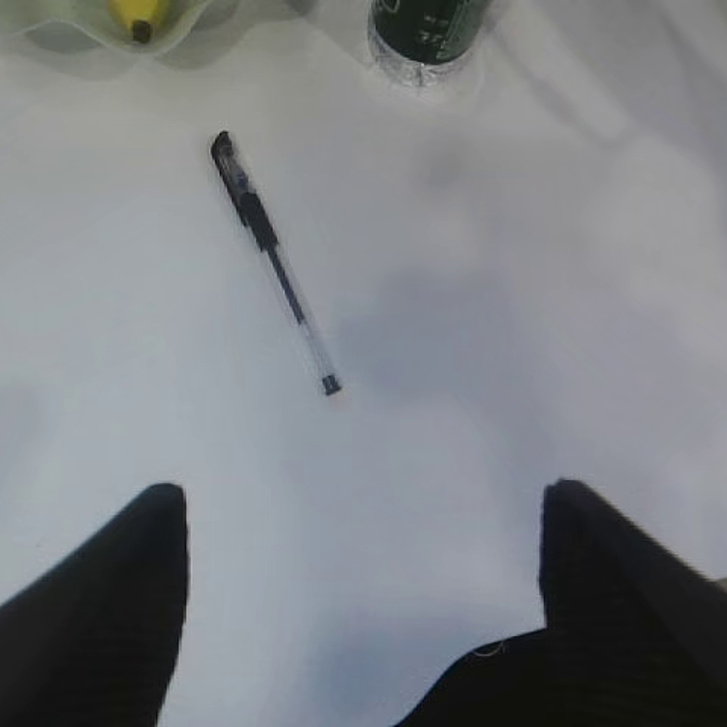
How far forward, along the gripper's axis, is the bottle at (420, 38) from the tips of the jaws?
A. 6.1 inches
B. 1.5 inches
C. 3.0 inches
D. 12.3 inches
D
I need to point straight at the pen at (241, 193). How much left/right, how much up/down?
A. right: 2.4 inches, then up: 0.2 inches
B. left: 2.4 inches, then up: 0.2 inches
B
In the camera's picture, would you move the gripper up or down to point at the bottle at (420, 38)?
A. down
B. up
B
Left or right of the gripper: the bottle at (420, 38)?
A. left
B. right
B
the depth at the pen at (241, 193)?
A. 9.7 inches
B. 6.1 inches
C. 15.3 inches
C
